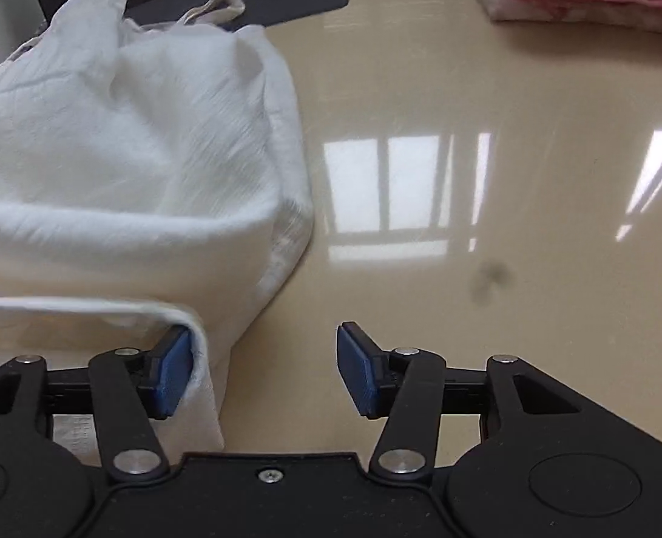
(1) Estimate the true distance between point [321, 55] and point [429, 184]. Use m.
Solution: 0.140 metres
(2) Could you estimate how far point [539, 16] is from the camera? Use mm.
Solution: 291 millimetres
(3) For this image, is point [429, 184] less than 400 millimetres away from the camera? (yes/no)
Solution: yes
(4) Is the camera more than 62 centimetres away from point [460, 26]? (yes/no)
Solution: no
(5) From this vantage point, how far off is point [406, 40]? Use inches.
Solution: 12.0 inches
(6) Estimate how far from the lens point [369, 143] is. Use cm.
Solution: 26.7 centimetres
